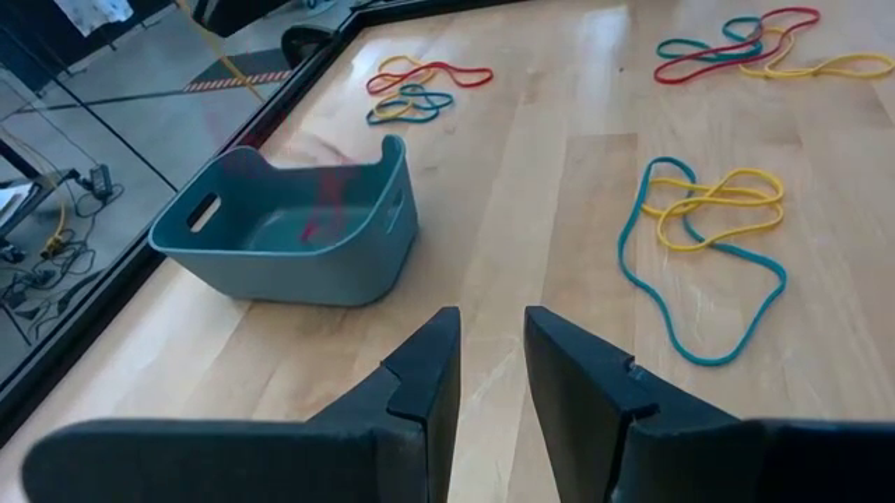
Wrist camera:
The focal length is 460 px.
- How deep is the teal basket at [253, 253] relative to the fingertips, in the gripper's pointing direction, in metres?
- 0.122 m from the fingertips.
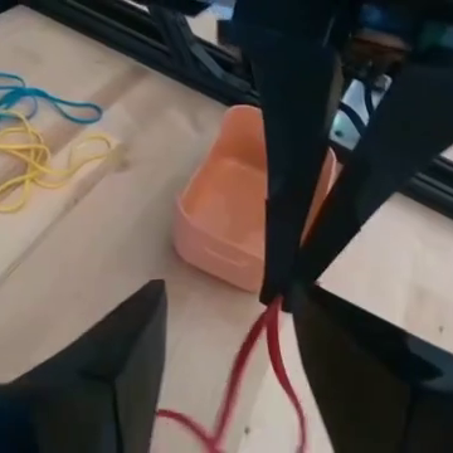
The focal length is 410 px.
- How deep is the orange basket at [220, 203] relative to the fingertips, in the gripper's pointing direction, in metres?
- 0.253 m from the fingertips.
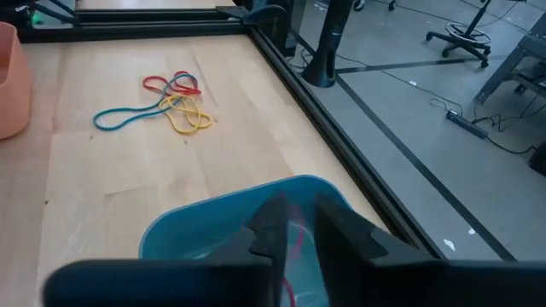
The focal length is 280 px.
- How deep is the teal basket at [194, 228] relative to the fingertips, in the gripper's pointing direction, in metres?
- 0.086 m from the fingertips.
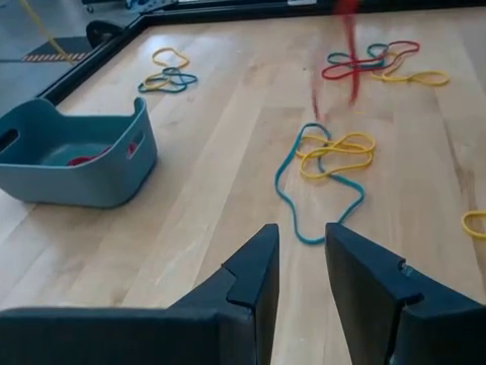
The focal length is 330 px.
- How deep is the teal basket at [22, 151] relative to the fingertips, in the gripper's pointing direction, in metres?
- 0.229 m from the fingertips.
